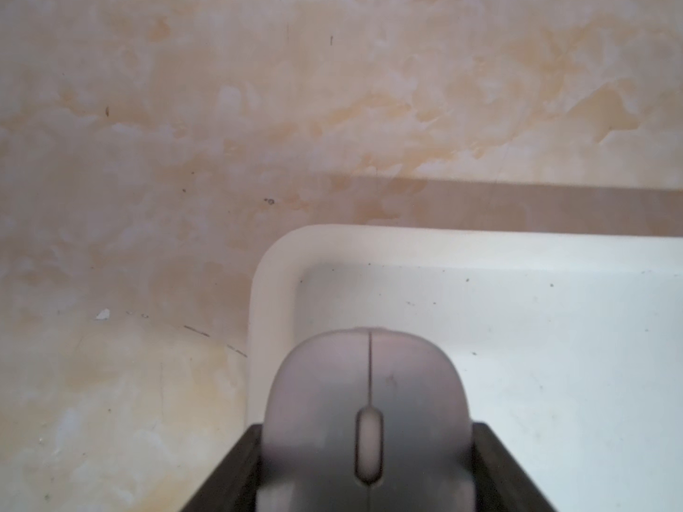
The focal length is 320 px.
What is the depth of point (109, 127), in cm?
17.3
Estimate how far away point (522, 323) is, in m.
0.17
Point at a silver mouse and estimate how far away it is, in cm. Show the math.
Pixel: (366, 482)
Opposite edges: (261, 439), (471, 439)
Size in the image = 471 - 261 = 210 px
Real size ≈ 5.1 cm
Depth = focal length · real size / size in the image = 320 · 5.1 / 210 = 7.8 cm
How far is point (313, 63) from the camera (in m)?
0.18
